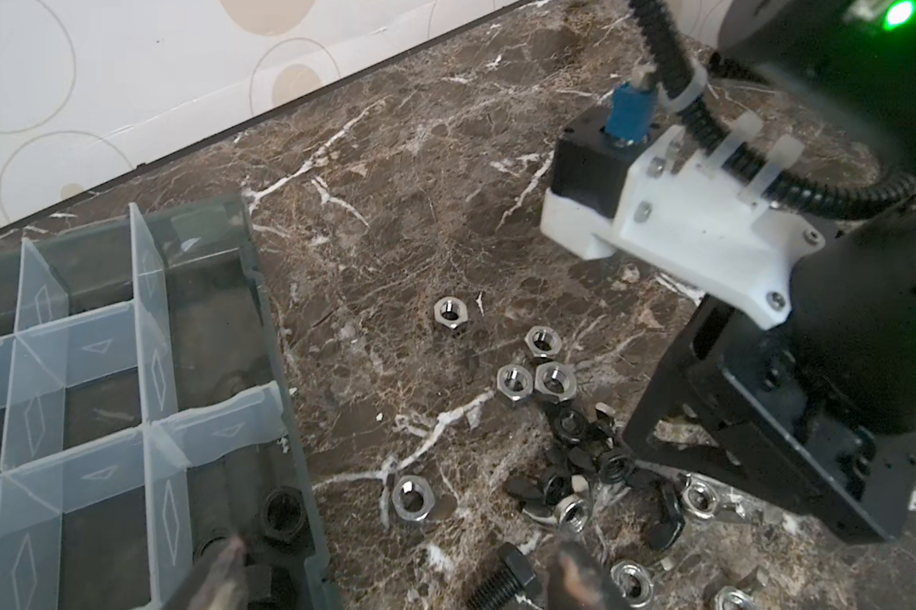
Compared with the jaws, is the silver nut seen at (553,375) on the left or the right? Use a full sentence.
Relative to the end effector, the silver nut seen at (553,375) falls on the right.

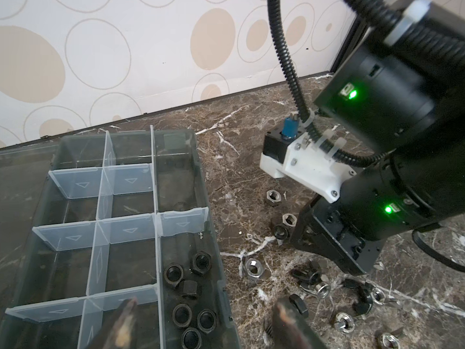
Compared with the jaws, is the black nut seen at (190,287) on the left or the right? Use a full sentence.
Relative to the end effector, the black nut seen at (190,287) falls on the left.

